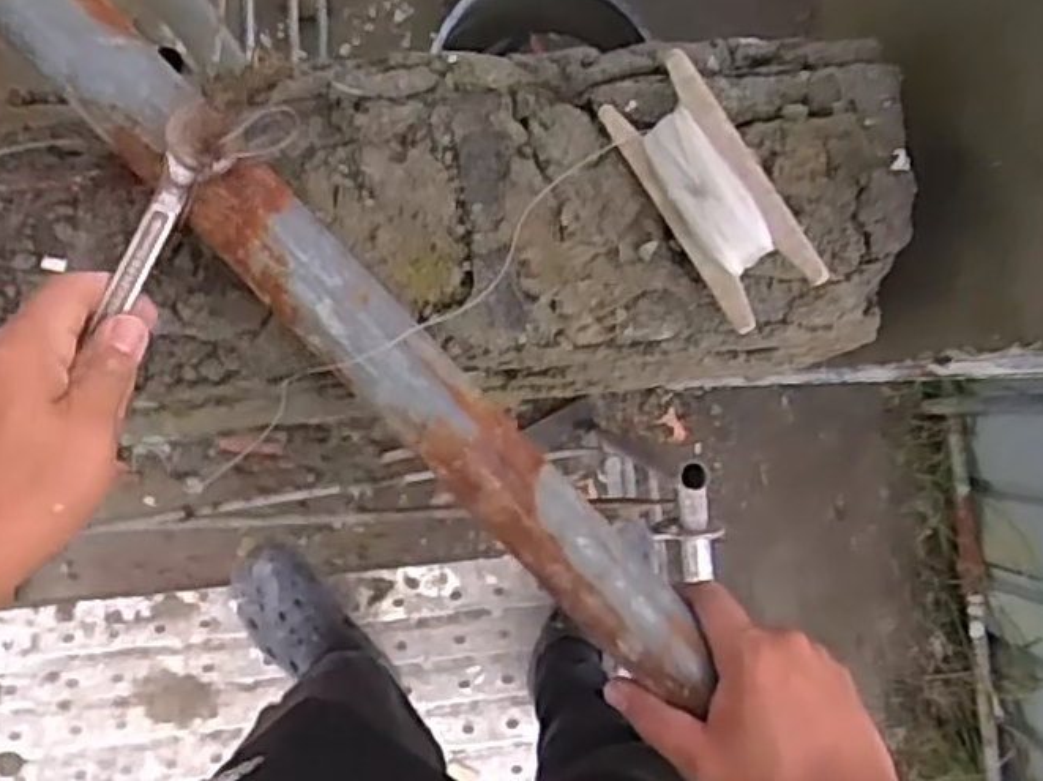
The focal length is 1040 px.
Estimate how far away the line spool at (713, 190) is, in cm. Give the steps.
Edges: (668, 50), (821, 284)
True span ≈ 15.1 cm
Span in pixels = √((821 - 668)² + (284 - 50)²) = 280 px
Distance = focal length · true span / span in pixels = 1040 · 15.1 / 280 = 56.1 cm
